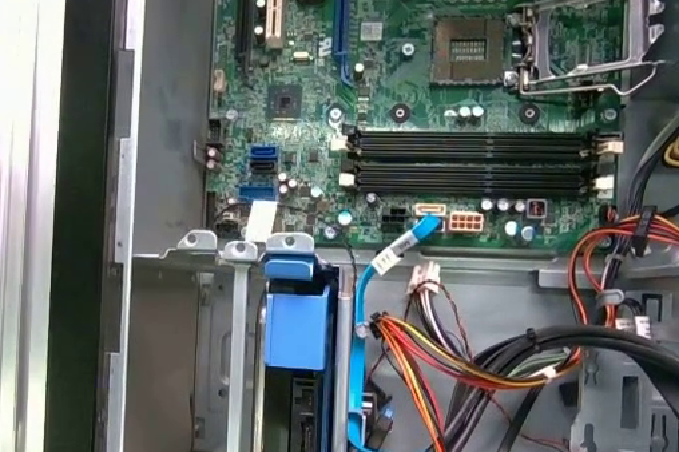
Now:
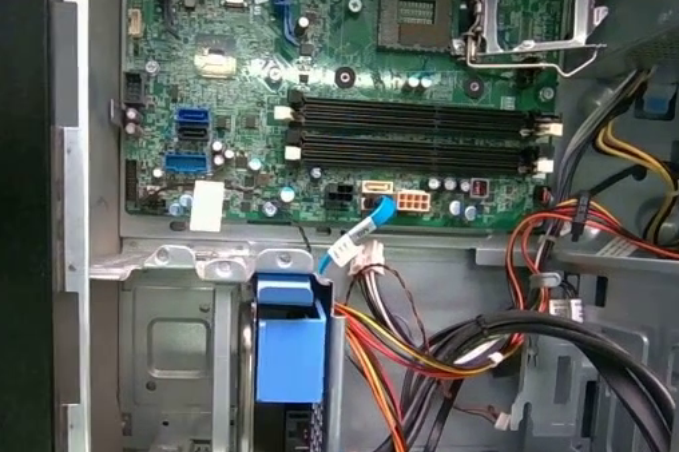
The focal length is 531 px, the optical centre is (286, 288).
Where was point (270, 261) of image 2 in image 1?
[277, 242]
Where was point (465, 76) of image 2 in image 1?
[520, 105]
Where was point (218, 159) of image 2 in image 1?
[283, 188]
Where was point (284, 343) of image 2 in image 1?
[288, 315]
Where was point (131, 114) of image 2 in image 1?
[211, 153]
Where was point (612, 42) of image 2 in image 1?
[672, 57]
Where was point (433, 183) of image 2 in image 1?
[486, 204]
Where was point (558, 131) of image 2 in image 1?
[618, 149]
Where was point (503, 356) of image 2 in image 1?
[557, 372]
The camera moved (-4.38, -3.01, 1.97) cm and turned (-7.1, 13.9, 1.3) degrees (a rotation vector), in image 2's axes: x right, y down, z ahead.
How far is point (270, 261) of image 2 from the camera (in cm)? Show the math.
Same point in image 1: (277, 242)
Lens distortion: small
With the camera's turn undone = (277, 242) rotated by (7.1, -13.9, -1.3) degrees = (141, 173)
Shift in x = 141 - 270 = -129 px
Pixels from centre = 141 - 286 = -145 px
Depth = (focal length * move right - pixels from centre * move ahead) / shift = (531 * (-4.38) - (-145) * 1.97) / (-129) = (-2325.78 - (-285.65)) / (-129) = -2040.13 / (-129) = 15.8 cm
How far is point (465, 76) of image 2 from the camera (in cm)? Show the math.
Same point in image 1: (520, 105)
Lens distortion: small
With the camera's turn undone = (520, 105) rotated by (7.1, -13.9, -1.3) degrees = (381, 40)
Shift in x = 381 - 465 = -84 px
Pixels from centre = 381 - 286 = 95 px
Depth = (focal length * move right - pixels from centre * move ahead) / shift = (531 * (-4.38) - 95 * 1.97) / (-84) = (-2325.78 - 187.15) / (-84) = -2512.93 / (-84) = 29.9 cm
